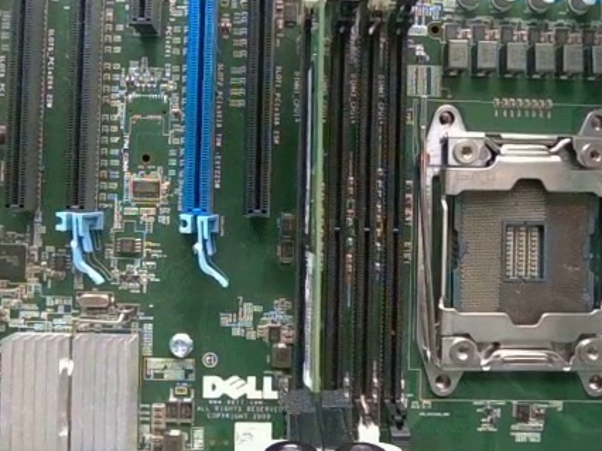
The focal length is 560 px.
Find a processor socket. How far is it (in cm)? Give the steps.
Position in the image: (523, 243)
Endpoints: (523, 370), (525, 134)
Apparent size = sqrt((525 - 523)^2 + (370 - 134)^2) = 236 px
True size: about 8.3 cm
Depth = focal length * true size / apparent size = 560 * 8.3 / 236 = 19.7 cm
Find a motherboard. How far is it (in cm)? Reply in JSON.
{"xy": [163, 321], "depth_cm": 19.6}
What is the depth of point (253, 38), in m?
0.19
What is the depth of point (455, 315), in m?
0.19
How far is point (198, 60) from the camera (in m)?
0.19
